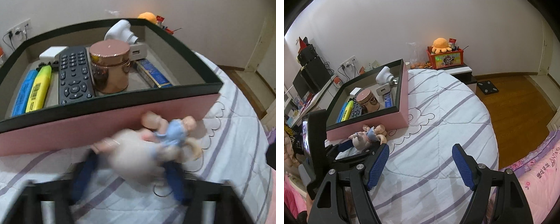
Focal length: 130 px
For the copper jar @ (110, 64) versus the pink box wall @ (68, 133), closer to the camera is the pink box wall.
For the blue packet @ (154, 74) versus the black remote @ (74, 75), closer to the camera is the black remote.
For the spot at (137, 174) versus the spot at (217, 54), closer to the camera is the spot at (137, 174).
